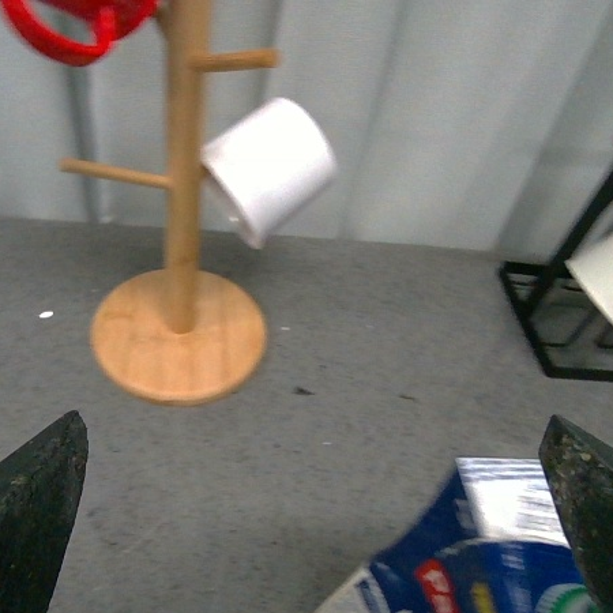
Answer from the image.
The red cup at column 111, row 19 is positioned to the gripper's left.
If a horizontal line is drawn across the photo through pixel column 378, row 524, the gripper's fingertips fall above it.
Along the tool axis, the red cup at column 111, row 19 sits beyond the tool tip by 16.2 cm.
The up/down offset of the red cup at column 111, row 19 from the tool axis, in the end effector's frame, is 6.8 cm up.
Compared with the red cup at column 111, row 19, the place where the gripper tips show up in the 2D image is lower.
